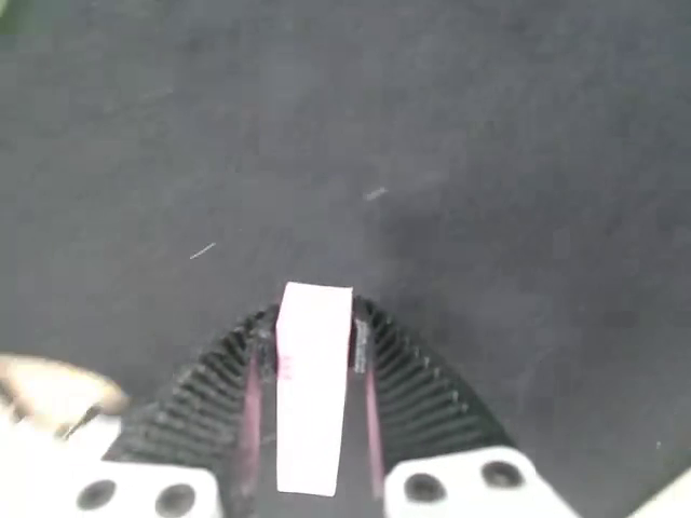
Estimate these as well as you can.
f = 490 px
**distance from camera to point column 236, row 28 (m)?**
0.125 metres

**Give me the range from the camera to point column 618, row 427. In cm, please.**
18.6 centimetres

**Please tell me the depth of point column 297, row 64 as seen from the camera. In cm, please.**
12.8 centimetres

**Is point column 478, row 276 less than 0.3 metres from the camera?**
yes

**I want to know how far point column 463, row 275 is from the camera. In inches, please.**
6.2 inches

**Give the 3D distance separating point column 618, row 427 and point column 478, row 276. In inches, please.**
3.5 inches

